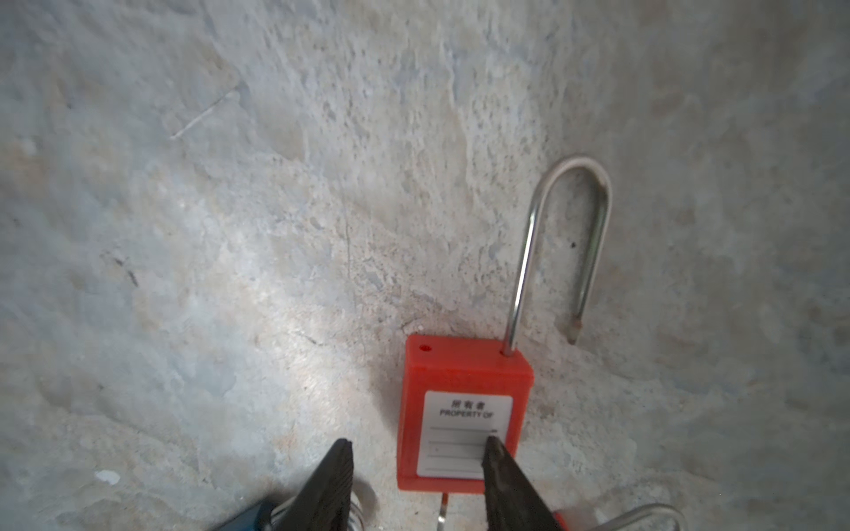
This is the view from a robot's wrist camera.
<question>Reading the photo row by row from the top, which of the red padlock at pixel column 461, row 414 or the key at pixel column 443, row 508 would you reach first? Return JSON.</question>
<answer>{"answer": "the red padlock"}</answer>
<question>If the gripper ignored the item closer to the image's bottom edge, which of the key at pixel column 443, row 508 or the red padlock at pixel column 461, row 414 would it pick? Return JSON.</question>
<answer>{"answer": "the red padlock"}</answer>
